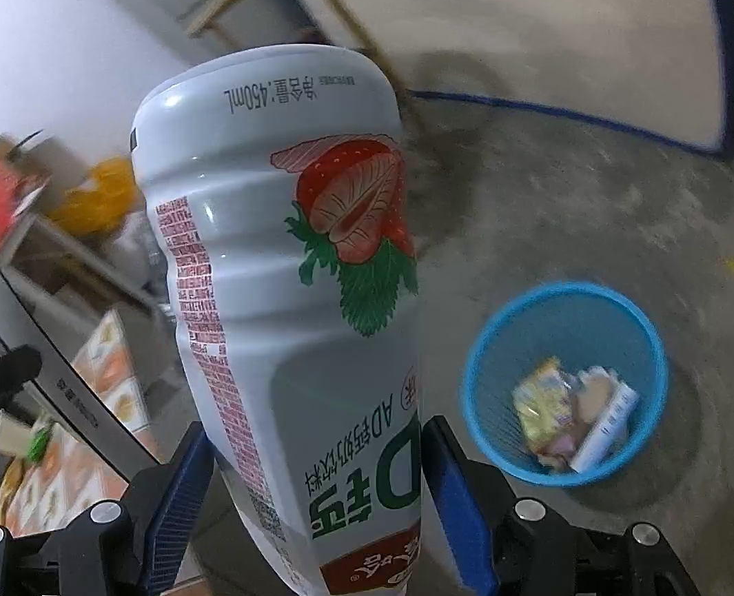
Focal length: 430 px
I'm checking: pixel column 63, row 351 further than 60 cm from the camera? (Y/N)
Y

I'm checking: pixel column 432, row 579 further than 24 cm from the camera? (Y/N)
Y

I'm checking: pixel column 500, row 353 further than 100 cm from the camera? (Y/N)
N

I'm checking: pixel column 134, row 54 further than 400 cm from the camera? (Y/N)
N

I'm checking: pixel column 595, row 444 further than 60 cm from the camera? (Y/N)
N

